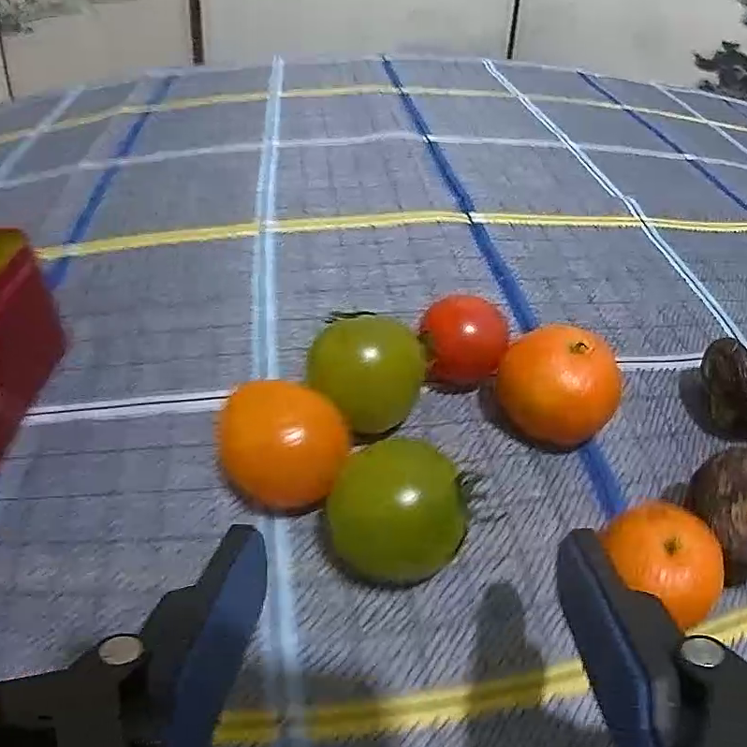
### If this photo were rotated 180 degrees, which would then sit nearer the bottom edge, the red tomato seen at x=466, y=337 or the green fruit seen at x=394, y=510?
The red tomato

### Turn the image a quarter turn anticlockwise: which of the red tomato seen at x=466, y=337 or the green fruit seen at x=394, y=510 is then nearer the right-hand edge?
The green fruit

